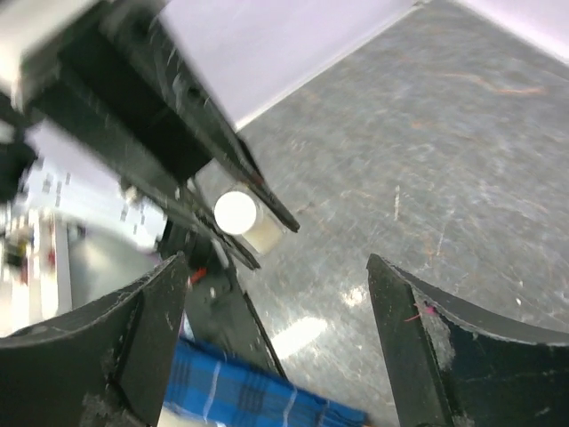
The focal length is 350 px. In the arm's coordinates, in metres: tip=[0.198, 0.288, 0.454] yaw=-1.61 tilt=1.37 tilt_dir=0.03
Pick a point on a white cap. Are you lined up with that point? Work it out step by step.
White cap: at (236, 208)
Going straight down, the gripper lands at: (376, 361)
Error right in the picture ≈ -0.013 m
Error up in the picture ≈ 0.021 m
Picture right, in the arm's axes = (cos(yaw), sin(yaw)) = (cos(-1.61), sin(-1.61)) = (-0.039, -0.999)
Picture up, in the arm's axes = (-sin(yaw), cos(yaw)) = (0.999, -0.039)
Move = error right · picture right + error up · picture up = -0.013 · (-0.039, -0.999) + 0.021 · (0.999, -0.039) = (0.021, 0.012) m
New position = tip + move = (0.198, 0.288) + (0.021, 0.012) = (0.219, 0.300) m
Length of the move = √(0.021² + 0.012²) = 0.024 m
Lined up (within 0.02 m)? 0.024 ≥ 0.02, so no
